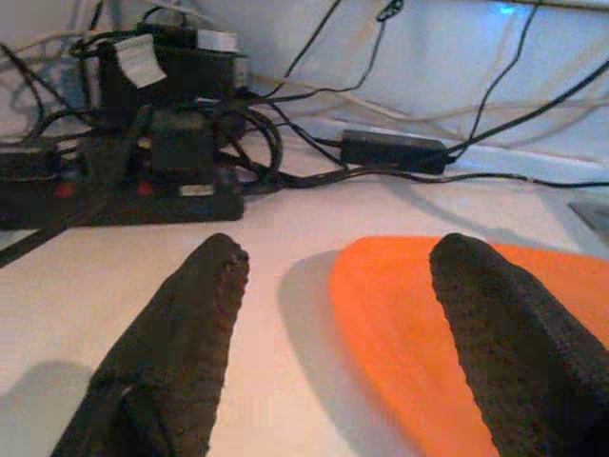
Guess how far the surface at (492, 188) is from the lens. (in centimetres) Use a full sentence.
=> From where the picture was taken, the surface at (492, 188) is about 47.3 centimetres away.
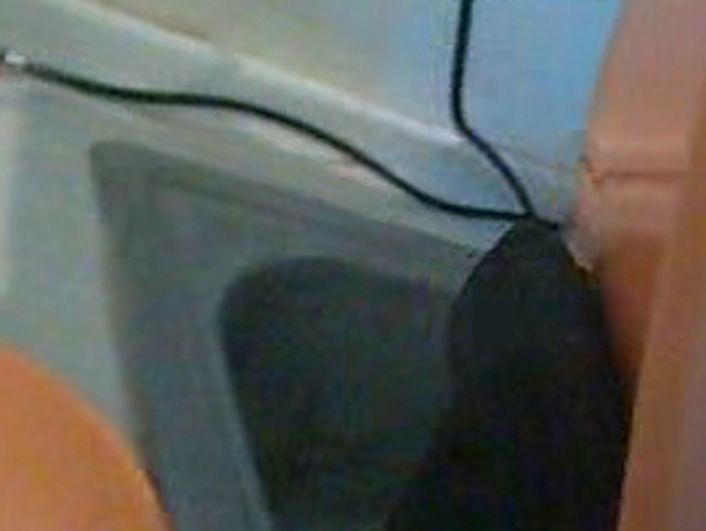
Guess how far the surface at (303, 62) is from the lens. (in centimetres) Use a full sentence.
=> From where the picture was taken, the surface at (303, 62) is about 53.8 centimetres away.
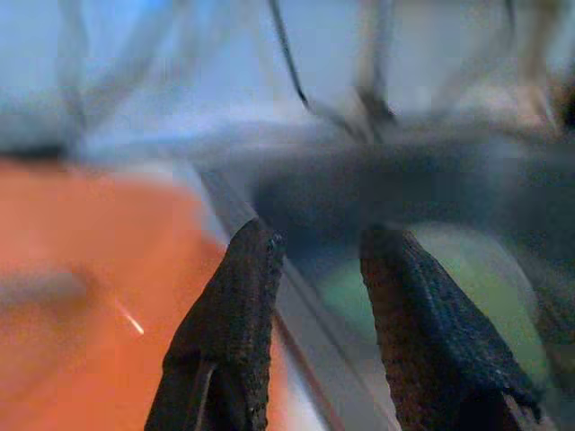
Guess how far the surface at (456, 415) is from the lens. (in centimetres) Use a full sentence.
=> From where the picture was taken, the surface at (456, 415) is about 5.7 centimetres away.
